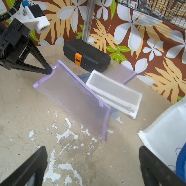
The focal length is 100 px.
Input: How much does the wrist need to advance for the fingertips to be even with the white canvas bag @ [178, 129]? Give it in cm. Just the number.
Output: 12.3
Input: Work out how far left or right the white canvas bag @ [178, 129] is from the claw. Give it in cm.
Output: 19.9 to the right
